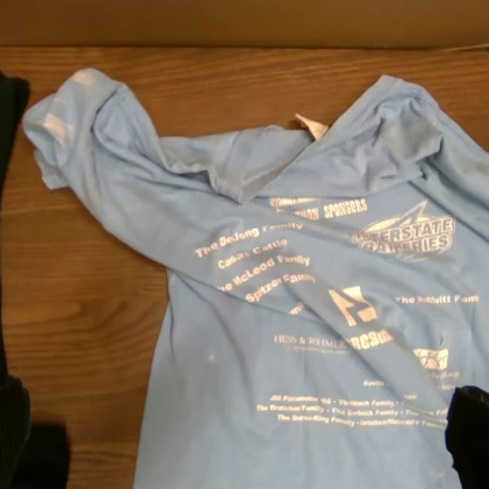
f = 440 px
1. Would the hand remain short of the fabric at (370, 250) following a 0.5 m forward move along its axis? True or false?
False.
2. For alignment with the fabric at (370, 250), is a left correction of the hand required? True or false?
False.
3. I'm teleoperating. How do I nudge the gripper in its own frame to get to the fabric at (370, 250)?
Right: 0.128 m; down: 0.124 m; forward: 0.319 m.
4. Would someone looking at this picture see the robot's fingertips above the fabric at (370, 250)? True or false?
False.
